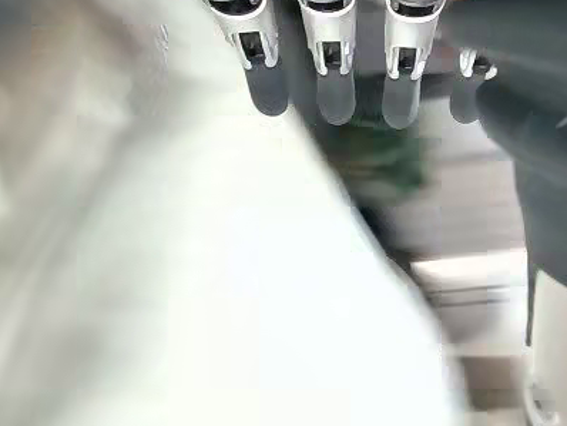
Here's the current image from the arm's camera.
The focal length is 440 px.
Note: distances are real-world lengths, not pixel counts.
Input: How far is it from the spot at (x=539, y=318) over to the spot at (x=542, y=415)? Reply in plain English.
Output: It comes to 20 millimetres.
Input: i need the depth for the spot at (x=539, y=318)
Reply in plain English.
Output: I'd say 69 millimetres.
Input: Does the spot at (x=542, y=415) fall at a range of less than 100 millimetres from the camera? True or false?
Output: true
